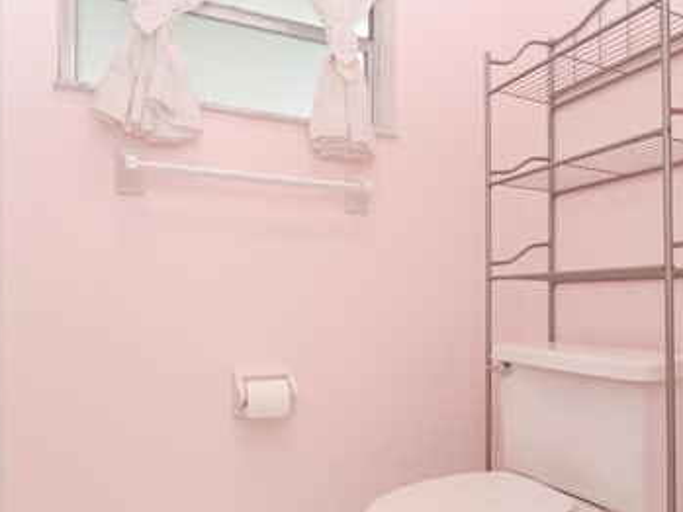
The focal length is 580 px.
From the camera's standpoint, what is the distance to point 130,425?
146cm

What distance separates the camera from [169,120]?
1.51m

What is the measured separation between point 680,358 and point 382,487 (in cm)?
92

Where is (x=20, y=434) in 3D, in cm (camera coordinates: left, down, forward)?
(72, 41, 138)

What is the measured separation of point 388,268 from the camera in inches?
67.8

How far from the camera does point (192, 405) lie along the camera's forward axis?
4.94 feet

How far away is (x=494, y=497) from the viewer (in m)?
1.17

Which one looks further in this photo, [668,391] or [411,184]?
[411,184]

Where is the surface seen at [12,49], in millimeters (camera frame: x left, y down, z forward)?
(732, -458, 1462)

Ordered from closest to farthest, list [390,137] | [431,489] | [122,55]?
[431,489]
[122,55]
[390,137]

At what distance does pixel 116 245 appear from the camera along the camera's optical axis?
149 centimetres

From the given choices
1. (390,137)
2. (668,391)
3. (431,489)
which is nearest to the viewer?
(668,391)

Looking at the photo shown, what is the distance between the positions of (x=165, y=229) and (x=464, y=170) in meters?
0.91

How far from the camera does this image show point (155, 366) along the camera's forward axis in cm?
149

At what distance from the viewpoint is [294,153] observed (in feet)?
5.45

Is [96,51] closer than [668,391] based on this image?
No

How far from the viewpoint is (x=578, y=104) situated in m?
1.57

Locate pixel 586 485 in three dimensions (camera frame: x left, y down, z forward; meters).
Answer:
(-0.53, 0.49, 1.17)

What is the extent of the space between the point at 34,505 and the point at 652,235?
1.56 meters

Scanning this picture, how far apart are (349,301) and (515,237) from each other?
57cm

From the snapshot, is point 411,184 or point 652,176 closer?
point 652,176

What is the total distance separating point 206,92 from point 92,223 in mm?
468

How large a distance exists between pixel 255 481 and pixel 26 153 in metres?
0.96
